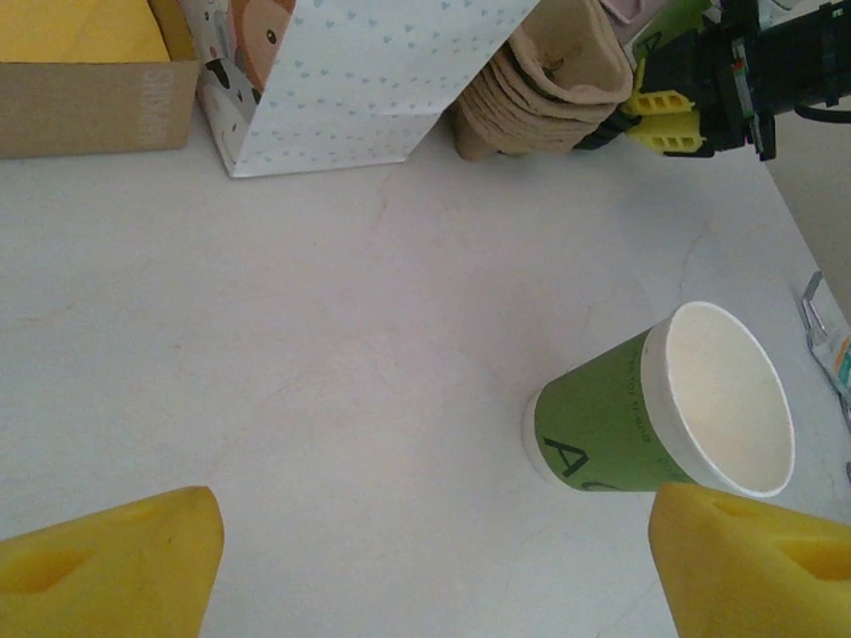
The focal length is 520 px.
what side of the cup is the gripper on, horizontally speaking, in this image? -> left
Tell me: right or left, which direction moves the gripper away from the box at (60,109)? -> right
Considering only the image's vertical axis, to reach the box at (60,109), which way does the cup need to move? -> up
Looking at this image, if the gripper moves 10in forward, will the fingertips travel beyond the box at (60,109)? (Y/N) -> Y
